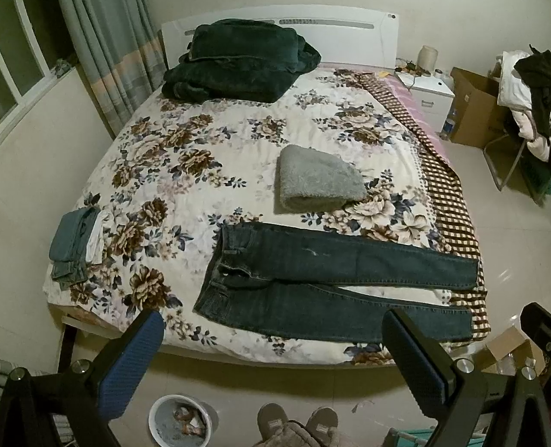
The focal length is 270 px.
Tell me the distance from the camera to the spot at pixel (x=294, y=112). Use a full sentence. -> The camera is separated from the spot at pixel (x=294, y=112) by 105.0 cm.
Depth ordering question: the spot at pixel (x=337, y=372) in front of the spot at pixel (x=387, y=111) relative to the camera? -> yes
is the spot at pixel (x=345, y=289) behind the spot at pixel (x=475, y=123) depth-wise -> no
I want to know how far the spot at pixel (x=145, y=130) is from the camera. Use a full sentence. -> In camera coordinates, the spot at pixel (x=145, y=130) has a depth of 104.8 cm.
